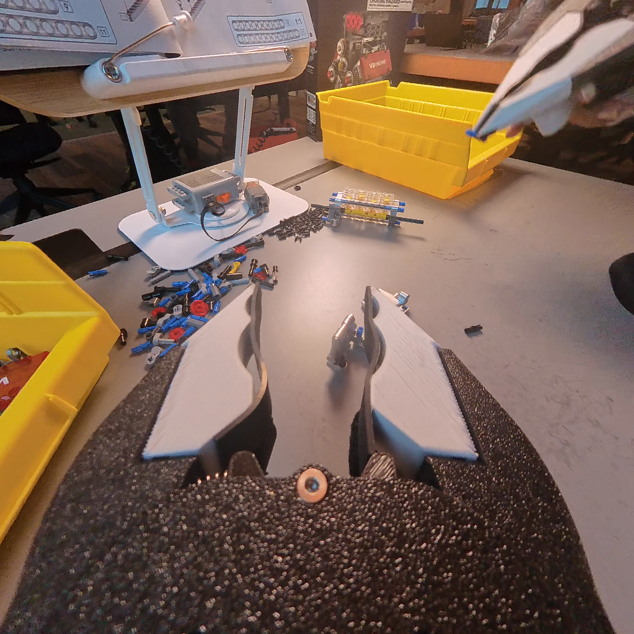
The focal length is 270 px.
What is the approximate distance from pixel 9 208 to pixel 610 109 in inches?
91.58

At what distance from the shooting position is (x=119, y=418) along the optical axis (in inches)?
2.69

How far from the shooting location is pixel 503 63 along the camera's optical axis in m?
0.482

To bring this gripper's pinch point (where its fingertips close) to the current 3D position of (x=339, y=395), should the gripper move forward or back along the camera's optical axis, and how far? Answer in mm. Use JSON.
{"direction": "forward", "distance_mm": 50}

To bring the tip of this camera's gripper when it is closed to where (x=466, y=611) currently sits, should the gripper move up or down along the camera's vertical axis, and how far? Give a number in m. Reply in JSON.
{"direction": "down", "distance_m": 0.057}

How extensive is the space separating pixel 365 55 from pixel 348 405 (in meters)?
0.671

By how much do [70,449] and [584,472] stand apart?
0.332 meters

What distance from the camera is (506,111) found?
0.233 metres

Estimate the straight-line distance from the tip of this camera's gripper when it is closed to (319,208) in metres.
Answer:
0.273

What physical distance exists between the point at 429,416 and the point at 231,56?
331 millimetres

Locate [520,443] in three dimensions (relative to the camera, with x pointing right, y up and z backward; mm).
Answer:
(49, -30, -64)

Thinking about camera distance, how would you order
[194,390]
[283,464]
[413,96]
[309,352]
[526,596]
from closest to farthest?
1. [526,596]
2. [194,390]
3. [283,464]
4. [309,352]
5. [413,96]

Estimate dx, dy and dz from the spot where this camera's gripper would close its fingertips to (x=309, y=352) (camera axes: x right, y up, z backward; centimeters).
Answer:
(-0.6, -4.5, -7.5)

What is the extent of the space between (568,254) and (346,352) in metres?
0.319

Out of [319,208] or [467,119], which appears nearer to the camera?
[319,208]

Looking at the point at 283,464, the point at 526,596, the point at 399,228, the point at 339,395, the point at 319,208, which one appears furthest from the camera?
the point at 319,208

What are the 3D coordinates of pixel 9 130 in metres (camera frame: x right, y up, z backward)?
(-1.499, 0.909, -1.298)

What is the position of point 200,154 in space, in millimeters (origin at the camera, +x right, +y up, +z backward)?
(-958, 1342, -2195)

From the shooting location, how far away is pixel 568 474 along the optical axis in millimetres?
168

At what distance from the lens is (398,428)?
2.63 inches

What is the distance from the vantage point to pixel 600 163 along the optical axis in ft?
1.620

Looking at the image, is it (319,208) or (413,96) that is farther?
(413,96)

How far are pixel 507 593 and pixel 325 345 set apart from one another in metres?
0.195

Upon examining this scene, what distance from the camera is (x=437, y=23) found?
2.359 ft

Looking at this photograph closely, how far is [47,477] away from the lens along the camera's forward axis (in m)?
0.164

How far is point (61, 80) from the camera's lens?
182mm

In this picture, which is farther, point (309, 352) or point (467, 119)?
point (467, 119)
